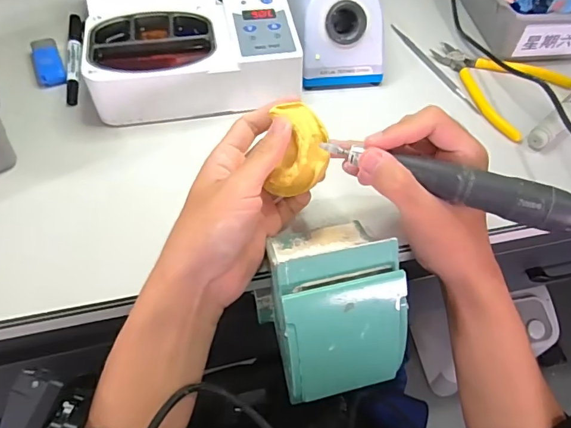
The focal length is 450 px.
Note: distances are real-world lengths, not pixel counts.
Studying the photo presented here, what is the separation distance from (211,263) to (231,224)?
0.089ft

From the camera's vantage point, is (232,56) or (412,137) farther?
(232,56)

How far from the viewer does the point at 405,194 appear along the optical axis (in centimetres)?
27.0

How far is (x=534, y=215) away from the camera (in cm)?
26.2

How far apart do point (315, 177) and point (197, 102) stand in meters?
0.166

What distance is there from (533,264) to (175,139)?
41.7cm

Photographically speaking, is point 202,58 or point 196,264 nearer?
point 196,264

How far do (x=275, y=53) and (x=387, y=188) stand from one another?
7.60 inches

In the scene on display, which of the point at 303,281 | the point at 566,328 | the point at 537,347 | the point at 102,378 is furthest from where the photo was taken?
the point at 566,328

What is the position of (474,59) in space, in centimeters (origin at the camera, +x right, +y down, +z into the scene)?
(21.0, -17.2, 48.2)

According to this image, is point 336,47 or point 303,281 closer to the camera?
point 303,281

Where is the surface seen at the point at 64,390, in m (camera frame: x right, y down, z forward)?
(-0.131, 0.105, 0.287)

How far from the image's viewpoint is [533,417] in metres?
0.310

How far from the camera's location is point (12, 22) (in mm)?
530

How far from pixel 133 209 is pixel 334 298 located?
8.03 inches

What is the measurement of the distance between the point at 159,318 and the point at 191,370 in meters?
0.043

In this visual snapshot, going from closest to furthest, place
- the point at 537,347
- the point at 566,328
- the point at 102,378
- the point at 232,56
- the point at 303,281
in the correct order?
the point at 303,281, the point at 102,378, the point at 232,56, the point at 537,347, the point at 566,328

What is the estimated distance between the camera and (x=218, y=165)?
0.316 metres

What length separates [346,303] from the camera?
0.261 meters

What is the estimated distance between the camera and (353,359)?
28.2 cm

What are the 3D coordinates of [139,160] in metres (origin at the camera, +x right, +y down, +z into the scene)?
(-0.125, -0.047, 0.403)

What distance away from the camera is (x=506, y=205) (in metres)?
0.267

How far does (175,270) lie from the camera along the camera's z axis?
0.282 metres
